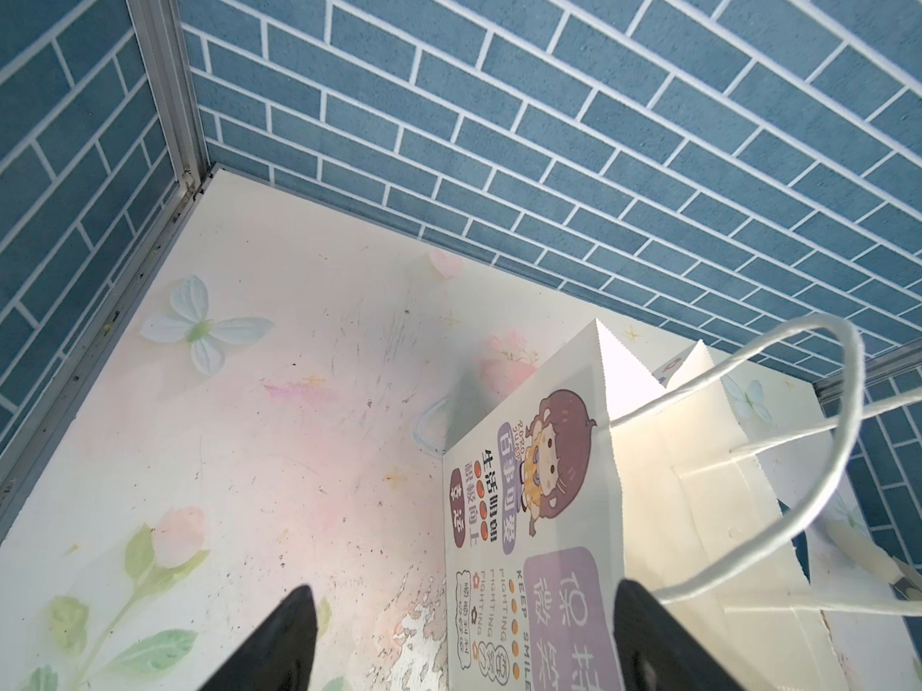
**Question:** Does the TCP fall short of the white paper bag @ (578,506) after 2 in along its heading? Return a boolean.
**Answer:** true

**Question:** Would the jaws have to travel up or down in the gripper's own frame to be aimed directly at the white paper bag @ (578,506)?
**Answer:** down

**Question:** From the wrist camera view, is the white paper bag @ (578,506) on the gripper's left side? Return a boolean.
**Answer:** false

